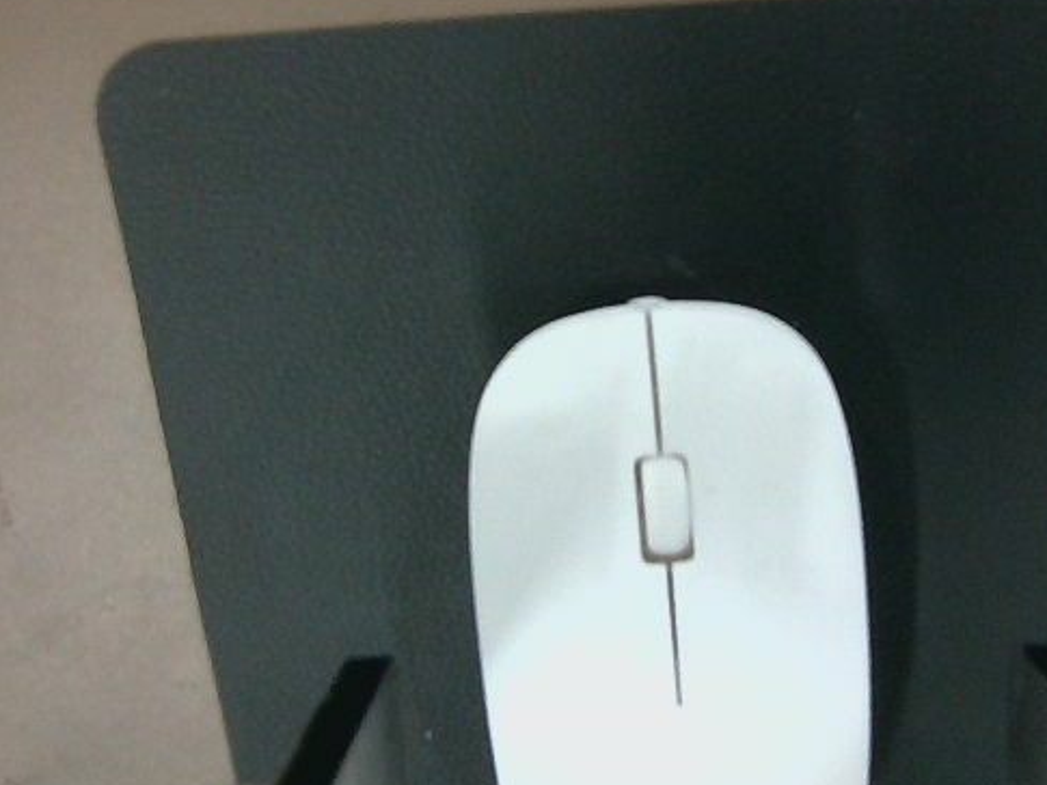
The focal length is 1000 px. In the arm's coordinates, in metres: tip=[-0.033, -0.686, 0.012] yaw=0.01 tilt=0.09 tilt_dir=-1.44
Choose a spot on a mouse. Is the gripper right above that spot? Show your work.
Mouse: at (665, 505)
Where the gripper would land: (697, 673)
Gap right in the image ≈ -0.006 m
Gap up in the image ≈ 0.034 m
Image right, in the arm's axes = (cos(yaw), sin(yaw)) = (cos(0.01), sin(0.01)) = (1.000, 0.010)
Image up, in the arm's axes = (-sin(yaw), cos(yaw)) = (-0.010, 1.000)
Move = gap right × image right + gap up × image up = -0.006 × (1.000, 0.010) + 0.034 × (-0.010, 1.000) = (-0.006, 0.034) m
Goal = tip + move = (-0.033, -0.686) + (-0.006, 0.034) = (-0.039, -0.652) m
Length of the move = √((-0.006)² + 0.034²) = 0.035 m
Lined up (within 0.02 m)? 0.035 ≥ 0.02, so no
